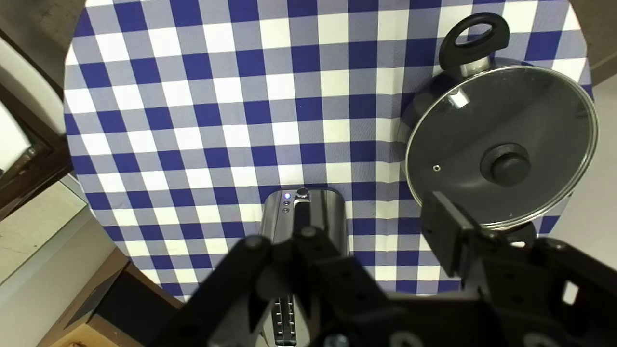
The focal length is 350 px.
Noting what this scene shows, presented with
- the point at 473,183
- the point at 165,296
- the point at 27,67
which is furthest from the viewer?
the point at 165,296

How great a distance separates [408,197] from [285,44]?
34.0 cm

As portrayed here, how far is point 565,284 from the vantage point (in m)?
0.11

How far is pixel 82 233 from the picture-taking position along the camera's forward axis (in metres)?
1.39

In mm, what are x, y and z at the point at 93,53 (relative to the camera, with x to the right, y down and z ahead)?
(-339, -190, 558)

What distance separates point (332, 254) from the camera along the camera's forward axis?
11.2cm

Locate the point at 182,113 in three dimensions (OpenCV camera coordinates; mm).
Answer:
(-212, -101, 598)

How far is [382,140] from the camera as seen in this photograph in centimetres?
59.4

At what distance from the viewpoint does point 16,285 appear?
1.13 meters

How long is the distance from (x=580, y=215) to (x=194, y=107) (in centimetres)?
86.0

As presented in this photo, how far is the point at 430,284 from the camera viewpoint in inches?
28.82

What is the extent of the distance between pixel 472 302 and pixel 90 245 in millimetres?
1571

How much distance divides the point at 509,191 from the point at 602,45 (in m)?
1.03

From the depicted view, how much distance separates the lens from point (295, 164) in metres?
0.63

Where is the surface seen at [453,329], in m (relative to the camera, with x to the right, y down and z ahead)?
(0.035, 0.038, 0.086)

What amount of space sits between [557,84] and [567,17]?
0.14 metres

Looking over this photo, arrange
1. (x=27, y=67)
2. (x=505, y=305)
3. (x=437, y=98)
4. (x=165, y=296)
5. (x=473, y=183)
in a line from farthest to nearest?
(x=165, y=296) → (x=27, y=67) → (x=473, y=183) → (x=437, y=98) → (x=505, y=305)

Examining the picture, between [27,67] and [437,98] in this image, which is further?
[27,67]

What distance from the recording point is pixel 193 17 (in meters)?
0.52

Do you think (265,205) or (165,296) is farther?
(165,296)

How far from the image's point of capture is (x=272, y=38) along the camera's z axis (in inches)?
20.75

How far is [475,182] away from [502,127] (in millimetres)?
83

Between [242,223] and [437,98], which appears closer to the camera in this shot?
[437,98]
